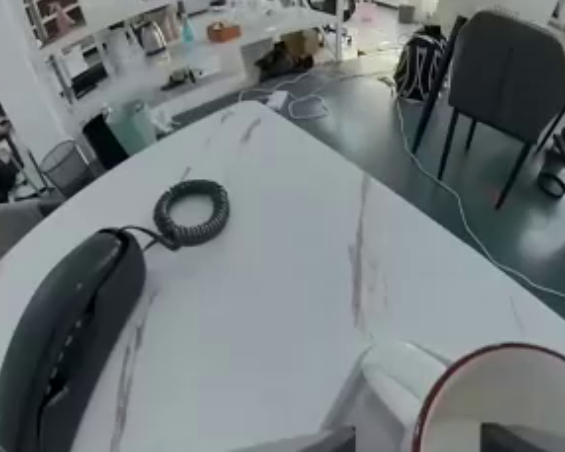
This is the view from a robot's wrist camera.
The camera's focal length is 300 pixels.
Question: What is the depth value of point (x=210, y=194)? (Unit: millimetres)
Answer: 307mm

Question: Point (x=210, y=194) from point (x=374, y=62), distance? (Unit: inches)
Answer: 105.3in

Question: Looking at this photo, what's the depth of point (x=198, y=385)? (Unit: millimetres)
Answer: 202mm

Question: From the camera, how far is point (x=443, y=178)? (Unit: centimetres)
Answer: 137.5cm

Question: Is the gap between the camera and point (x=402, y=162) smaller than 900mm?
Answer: nope

